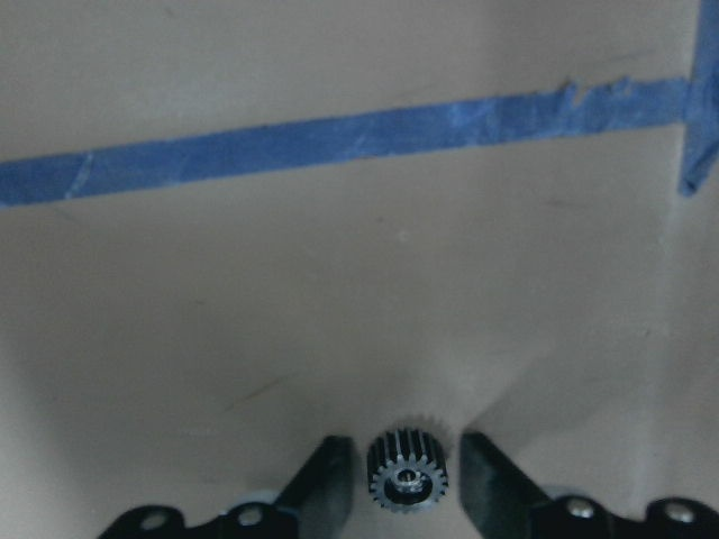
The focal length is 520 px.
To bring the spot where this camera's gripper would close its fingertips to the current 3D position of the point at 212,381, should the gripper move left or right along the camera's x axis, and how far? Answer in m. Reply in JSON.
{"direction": "left", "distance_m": 0.052}

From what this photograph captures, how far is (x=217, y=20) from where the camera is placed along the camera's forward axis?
105mm

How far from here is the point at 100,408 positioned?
14.1 centimetres

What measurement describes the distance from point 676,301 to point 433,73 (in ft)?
0.28

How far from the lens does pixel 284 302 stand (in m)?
0.13

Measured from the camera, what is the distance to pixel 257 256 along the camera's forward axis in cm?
12.5

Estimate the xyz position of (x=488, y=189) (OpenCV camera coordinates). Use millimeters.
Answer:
(29, -19, 120)

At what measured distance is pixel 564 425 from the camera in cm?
14.8

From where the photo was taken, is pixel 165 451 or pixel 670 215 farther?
pixel 165 451

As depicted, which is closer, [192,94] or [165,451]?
[192,94]

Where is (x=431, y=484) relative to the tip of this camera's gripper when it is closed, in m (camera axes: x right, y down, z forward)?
(0.004, -0.007, -0.038)

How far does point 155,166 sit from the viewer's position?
0.12 meters

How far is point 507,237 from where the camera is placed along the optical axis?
0.12m

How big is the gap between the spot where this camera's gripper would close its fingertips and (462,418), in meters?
0.03

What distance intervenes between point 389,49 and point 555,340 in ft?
0.27

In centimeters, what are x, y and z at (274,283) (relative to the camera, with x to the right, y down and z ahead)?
(-2.2, 0.3, 12.8)

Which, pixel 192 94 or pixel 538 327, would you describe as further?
pixel 538 327

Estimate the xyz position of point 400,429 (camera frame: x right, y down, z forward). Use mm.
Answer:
(11, 44, 146)

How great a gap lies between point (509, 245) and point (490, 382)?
4.0cm

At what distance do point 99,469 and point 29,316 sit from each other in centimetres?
5.0

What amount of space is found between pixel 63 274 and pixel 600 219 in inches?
5.09

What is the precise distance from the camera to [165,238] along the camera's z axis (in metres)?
0.12

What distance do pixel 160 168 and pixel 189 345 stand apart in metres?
0.04

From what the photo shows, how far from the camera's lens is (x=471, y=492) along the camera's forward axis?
0.451 feet
